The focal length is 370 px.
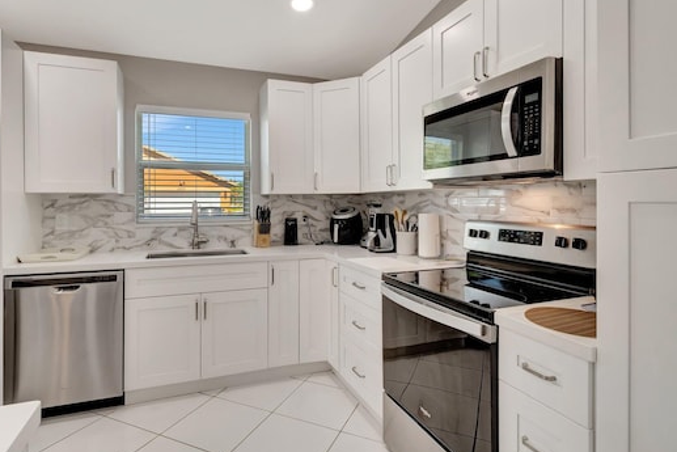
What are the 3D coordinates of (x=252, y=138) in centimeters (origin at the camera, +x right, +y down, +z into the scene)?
(-79, -80, 326)

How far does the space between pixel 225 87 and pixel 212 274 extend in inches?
65.8

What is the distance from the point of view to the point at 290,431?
217cm

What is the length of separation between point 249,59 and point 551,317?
2831 millimetres

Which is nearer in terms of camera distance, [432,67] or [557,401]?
[557,401]

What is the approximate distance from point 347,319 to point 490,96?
1.62m

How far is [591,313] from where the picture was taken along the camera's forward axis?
4.25 feet

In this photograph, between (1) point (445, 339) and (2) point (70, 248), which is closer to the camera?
(1) point (445, 339)

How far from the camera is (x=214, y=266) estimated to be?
8.42 feet

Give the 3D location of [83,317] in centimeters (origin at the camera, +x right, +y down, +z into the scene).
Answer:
(-160, 57, 226)

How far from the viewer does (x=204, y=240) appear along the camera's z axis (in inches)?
122

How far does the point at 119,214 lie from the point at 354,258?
1925 millimetres

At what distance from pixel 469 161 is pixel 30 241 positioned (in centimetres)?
286

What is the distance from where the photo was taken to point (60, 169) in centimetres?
245

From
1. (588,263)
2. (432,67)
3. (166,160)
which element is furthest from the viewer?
(166,160)

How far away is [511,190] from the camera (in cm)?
200

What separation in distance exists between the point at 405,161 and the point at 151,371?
2.18 m

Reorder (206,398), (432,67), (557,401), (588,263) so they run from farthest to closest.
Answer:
(206,398)
(432,67)
(588,263)
(557,401)

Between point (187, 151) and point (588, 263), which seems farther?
point (187, 151)

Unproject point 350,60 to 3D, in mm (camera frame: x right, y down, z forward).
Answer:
(96, -1448, 3130)

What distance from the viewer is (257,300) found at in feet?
8.82

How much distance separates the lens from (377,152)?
2721 millimetres

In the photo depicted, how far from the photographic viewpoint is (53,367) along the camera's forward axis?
222 cm
